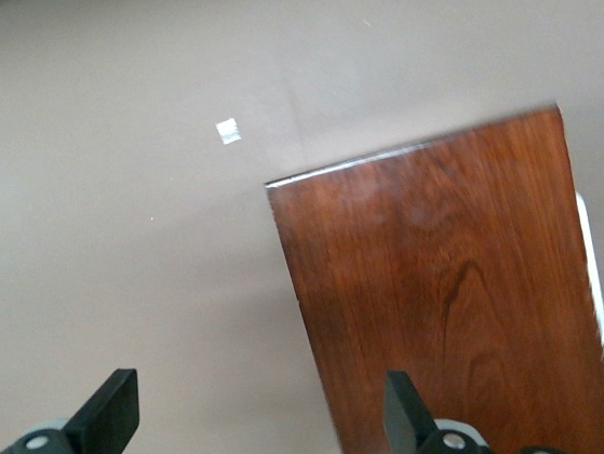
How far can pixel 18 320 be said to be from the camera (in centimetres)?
62.7

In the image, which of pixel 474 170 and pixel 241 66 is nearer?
pixel 474 170

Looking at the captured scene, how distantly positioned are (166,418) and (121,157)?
0.41 meters

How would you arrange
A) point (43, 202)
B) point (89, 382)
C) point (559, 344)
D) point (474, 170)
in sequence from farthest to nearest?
point (89, 382)
point (43, 202)
point (559, 344)
point (474, 170)

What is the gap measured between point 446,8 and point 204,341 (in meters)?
0.56

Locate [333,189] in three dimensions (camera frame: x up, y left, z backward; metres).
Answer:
(0.033, -0.027, -0.369)

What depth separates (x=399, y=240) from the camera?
37.5 centimetres

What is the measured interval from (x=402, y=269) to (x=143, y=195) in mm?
386

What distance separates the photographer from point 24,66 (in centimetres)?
55.9

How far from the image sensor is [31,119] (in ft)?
1.88

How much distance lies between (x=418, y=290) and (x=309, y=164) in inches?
10.02

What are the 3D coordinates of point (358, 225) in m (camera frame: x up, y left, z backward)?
(0.002, -0.050, -0.374)

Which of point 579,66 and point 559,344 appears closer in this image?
point 559,344

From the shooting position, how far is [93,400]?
0.13 m

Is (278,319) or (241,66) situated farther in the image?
(278,319)

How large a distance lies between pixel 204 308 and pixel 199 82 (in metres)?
0.32

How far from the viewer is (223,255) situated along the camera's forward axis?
1.961 ft

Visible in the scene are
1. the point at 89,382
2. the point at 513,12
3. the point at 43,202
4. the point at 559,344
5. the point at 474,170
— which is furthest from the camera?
the point at 89,382

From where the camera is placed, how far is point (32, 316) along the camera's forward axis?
0.62m

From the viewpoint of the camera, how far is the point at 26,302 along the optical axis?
0.62m

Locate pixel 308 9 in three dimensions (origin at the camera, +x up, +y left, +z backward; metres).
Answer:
(0.281, -0.008, -0.535)

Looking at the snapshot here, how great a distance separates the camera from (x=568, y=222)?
36.5 centimetres

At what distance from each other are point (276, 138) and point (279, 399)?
0.39 m
